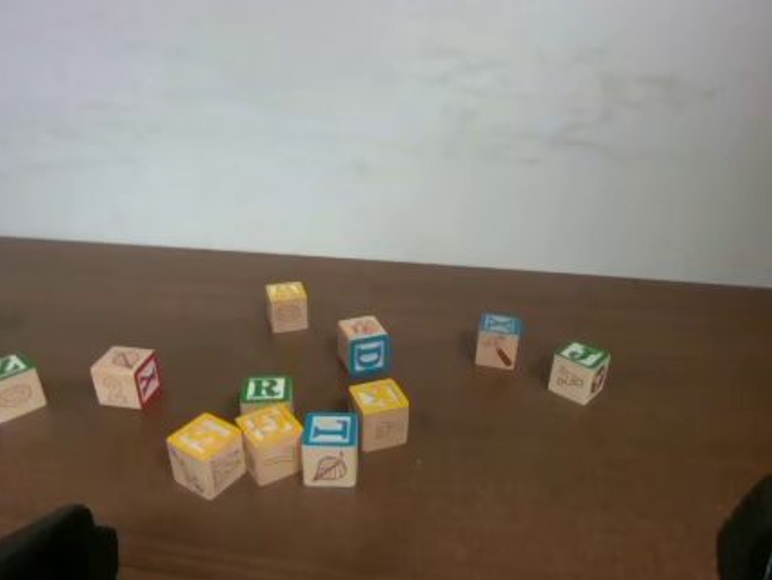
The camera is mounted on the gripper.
[INFO] TCP approach distance the blue-faced cube at (x=364, y=339): 32.2cm
[INFO] the blue-faced cube at (x=364, y=339) side relative to gripper (left/right): left
[INFO] fingertips to the yellow block at (x=380, y=397): 27.5cm
